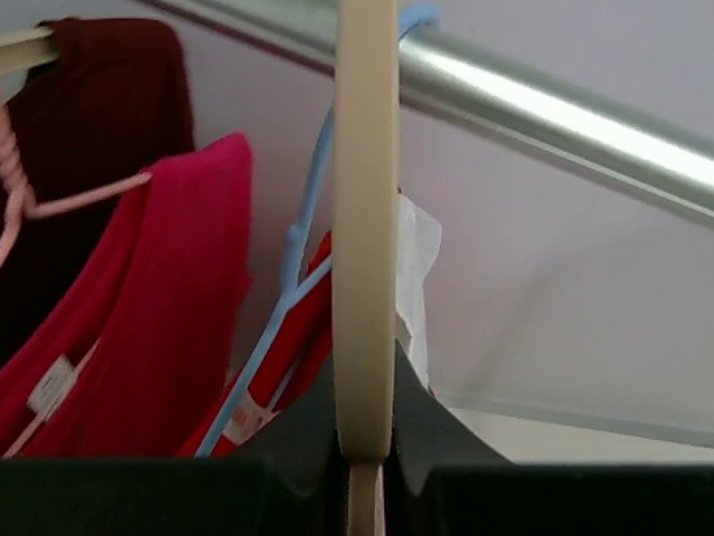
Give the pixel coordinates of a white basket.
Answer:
white basket not visible
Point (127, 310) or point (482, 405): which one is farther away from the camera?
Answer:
point (482, 405)
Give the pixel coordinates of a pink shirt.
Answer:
(168, 305)
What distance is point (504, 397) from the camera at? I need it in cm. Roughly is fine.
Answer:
74cm
